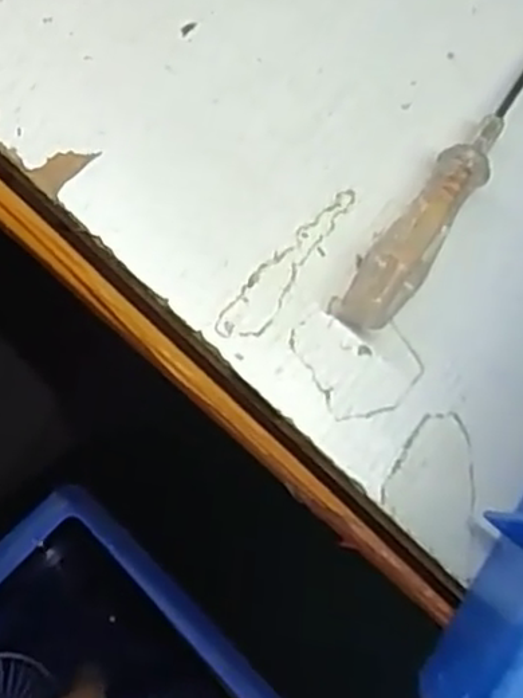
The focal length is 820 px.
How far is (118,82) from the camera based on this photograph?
0.28 meters

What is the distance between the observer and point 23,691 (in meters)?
0.59

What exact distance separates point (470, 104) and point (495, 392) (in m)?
0.10

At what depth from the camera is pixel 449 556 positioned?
0.28 meters

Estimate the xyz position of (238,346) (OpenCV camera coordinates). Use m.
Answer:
(-0.008, -0.002, 0.280)

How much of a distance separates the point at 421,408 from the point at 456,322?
3.2 centimetres

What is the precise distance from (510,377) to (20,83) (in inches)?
7.74

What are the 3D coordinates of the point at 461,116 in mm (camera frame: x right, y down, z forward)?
(74, -87, 309)

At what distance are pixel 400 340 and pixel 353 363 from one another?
0.02 m

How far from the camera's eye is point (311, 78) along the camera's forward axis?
0.976 ft

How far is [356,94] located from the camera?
11.86 inches

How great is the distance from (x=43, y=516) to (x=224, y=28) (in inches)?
16.17

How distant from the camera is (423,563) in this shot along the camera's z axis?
290 mm

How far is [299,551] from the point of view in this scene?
62.8cm

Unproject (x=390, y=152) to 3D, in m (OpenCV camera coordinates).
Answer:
(0.047, -0.072, 0.302)

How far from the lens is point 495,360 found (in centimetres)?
29.9

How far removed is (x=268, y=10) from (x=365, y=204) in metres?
0.08

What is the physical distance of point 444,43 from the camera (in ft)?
1.02
